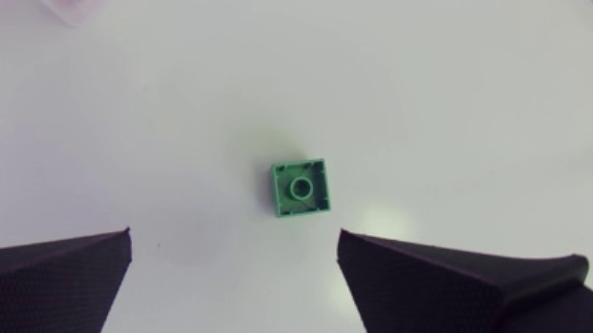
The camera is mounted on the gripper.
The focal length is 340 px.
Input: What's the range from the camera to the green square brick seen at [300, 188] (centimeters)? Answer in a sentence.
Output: The depth is 20.5 cm.
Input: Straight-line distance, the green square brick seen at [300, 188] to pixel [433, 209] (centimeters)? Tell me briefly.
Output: ~10.6 cm
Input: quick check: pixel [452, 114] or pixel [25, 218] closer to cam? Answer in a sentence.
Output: Pixel [25, 218] is closer to the camera.
